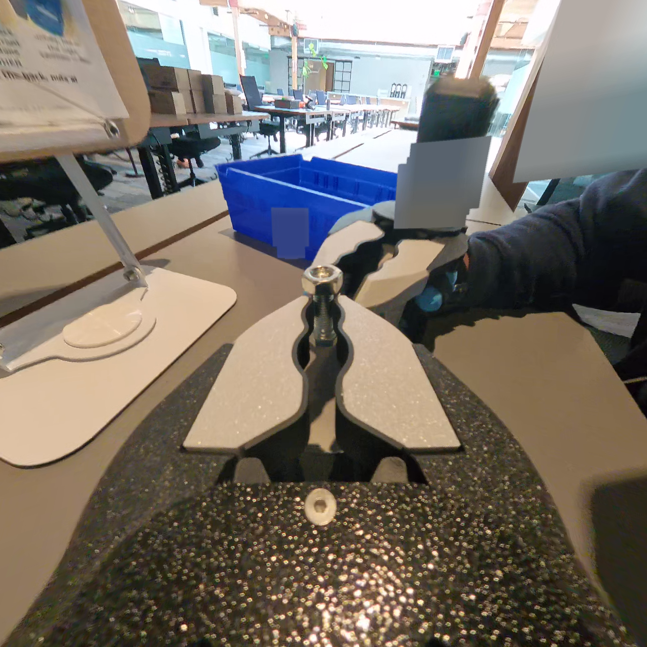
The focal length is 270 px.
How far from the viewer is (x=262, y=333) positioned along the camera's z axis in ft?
0.33

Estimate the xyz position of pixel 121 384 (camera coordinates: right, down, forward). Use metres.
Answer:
(-0.164, 0.050, 0.220)

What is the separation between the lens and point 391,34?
16.113 ft

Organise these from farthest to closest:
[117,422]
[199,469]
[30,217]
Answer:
[30,217] > [117,422] > [199,469]

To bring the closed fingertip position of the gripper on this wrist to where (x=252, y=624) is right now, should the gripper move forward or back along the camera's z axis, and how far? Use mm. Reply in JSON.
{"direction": "back", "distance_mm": 106}

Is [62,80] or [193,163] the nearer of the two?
[62,80]

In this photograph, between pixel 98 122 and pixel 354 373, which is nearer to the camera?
pixel 354 373

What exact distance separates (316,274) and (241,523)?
98 millimetres

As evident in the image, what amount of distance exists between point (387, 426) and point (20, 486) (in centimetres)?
23.3

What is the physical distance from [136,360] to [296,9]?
295.40 inches

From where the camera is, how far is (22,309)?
0.28 m

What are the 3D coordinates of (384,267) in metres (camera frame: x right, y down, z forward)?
(0.036, -0.033, 0.161)

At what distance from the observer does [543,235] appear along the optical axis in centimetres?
29.6

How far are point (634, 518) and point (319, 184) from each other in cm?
59.1

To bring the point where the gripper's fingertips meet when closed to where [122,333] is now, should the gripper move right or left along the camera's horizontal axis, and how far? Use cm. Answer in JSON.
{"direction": "left", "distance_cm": 18.7}

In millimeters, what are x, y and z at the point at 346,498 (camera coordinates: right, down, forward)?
(4, 32, 50)

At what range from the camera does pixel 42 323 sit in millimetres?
263

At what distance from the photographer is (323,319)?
0.14 meters

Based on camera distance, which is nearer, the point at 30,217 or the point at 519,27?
the point at 30,217

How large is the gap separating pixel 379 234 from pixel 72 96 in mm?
280

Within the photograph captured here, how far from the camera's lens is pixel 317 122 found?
407.0 cm

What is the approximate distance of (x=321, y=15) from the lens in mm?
4988

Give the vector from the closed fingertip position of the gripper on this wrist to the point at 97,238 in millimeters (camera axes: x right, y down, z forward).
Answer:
(-350, -121, 278)

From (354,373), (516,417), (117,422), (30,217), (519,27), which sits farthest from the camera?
(519,27)

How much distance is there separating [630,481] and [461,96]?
288 millimetres

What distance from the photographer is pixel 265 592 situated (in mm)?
40

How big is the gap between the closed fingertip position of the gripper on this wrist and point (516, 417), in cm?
20.5
